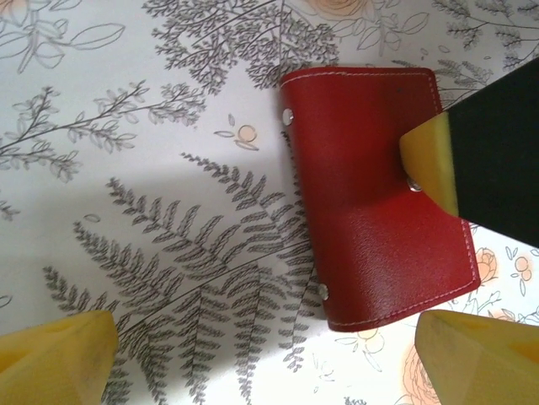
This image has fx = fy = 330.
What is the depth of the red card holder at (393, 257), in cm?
13.8
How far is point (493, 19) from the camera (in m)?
0.185
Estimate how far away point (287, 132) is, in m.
0.140
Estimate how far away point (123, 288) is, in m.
0.120
